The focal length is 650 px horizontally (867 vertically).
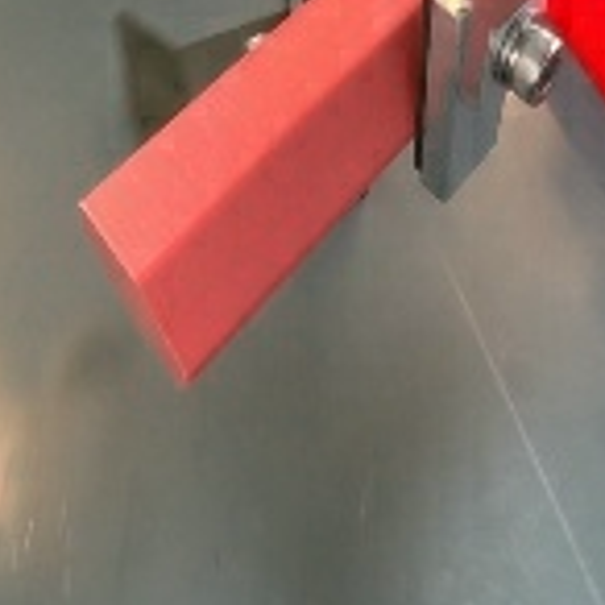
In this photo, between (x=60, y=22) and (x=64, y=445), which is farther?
(x=60, y=22)

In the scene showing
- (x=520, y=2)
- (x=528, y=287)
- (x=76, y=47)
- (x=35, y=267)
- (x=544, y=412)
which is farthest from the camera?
(x=76, y=47)

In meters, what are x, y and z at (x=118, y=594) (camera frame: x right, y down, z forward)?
(-0.073, 0.087, 0.274)

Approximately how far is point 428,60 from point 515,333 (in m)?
0.20

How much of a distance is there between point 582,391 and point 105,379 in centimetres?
22.0

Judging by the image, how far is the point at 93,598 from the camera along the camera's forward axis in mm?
275

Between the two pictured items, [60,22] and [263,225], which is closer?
[263,225]

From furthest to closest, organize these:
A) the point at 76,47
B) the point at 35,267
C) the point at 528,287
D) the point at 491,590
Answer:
the point at 76,47 → the point at 35,267 → the point at 528,287 → the point at 491,590

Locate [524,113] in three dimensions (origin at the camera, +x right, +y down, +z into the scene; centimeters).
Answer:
(12.9, -8.2, 36.1)

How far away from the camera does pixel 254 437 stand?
0.971 ft

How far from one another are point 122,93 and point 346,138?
29.6 centimetres

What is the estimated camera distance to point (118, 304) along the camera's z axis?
0.33 m

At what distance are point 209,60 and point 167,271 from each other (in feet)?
0.97

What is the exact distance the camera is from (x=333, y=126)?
12.4 cm

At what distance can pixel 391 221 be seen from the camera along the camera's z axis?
33.7 centimetres

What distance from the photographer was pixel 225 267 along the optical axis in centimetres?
11.9

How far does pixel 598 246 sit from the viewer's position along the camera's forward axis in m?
0.32

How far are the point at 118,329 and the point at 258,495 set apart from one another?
9.6 cm

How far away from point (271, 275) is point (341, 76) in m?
0.03

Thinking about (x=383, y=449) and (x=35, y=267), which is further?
(x=35, y=267)

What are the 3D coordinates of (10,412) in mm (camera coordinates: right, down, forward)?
(-132, 37, 312)

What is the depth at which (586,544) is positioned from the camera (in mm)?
264

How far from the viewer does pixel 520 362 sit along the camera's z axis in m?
0.30
